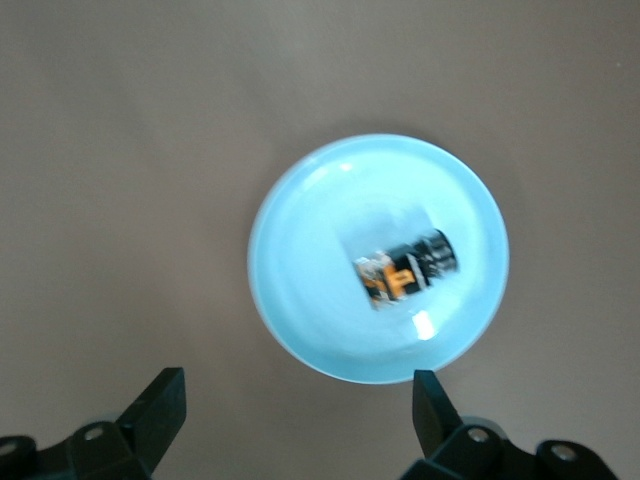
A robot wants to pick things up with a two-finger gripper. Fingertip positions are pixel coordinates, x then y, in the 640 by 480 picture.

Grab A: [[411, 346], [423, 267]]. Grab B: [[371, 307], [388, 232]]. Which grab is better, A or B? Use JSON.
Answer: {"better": "B", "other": "too_narrow"}

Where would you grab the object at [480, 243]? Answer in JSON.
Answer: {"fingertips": [[383, 312], [387, 229]]}

